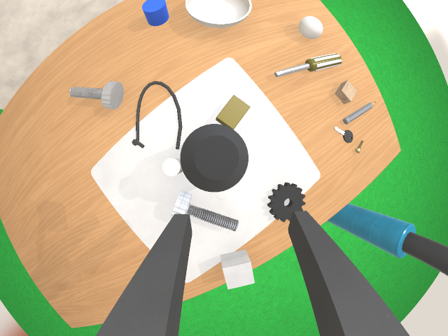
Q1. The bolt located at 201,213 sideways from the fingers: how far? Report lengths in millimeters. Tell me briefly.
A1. 34 millimeters left.

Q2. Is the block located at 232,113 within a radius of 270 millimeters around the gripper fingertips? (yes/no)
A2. Yes.

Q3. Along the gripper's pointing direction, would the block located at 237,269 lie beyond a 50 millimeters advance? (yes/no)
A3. Yes.

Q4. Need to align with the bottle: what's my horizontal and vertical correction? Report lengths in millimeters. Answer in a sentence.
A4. That's 14 millimeters left and 12 millimeters up.

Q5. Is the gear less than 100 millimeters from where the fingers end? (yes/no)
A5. No.

